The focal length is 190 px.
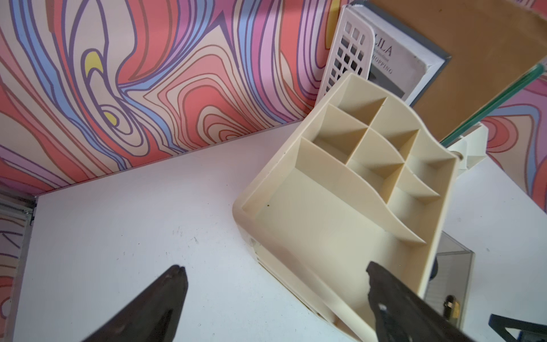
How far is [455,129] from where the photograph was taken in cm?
29.4

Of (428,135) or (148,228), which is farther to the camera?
(148,228)

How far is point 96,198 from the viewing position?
0.429 meters

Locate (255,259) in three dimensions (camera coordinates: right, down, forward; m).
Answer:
(-0.037, 0.172, 0.386)

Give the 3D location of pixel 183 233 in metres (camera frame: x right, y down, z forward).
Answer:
(-0.192, 0.129, 0.406)

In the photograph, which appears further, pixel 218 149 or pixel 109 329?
pixel 218 149

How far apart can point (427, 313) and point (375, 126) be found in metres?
0.211

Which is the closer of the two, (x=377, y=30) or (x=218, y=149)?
(x=377, y=30)

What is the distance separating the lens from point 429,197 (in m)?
0.202

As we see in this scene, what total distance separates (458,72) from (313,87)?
0.984ft

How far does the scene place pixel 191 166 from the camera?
1.569 feet

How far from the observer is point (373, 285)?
0.293 feet

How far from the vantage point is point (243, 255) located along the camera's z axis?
0.391 m

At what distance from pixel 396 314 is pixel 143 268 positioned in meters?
0.445

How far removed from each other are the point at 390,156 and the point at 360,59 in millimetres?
220

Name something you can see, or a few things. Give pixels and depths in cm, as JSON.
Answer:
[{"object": "cream organiser", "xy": [341, 207], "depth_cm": 20.4}]

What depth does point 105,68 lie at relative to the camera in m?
0.309

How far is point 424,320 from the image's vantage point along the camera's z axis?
2.42 inches
